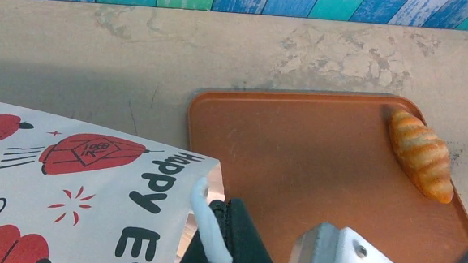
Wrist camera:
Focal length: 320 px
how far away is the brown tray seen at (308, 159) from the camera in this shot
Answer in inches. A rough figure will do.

17

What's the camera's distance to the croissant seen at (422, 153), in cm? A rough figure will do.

43

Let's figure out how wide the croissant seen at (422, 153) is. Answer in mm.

64

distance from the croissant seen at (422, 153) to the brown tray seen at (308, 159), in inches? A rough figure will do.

6

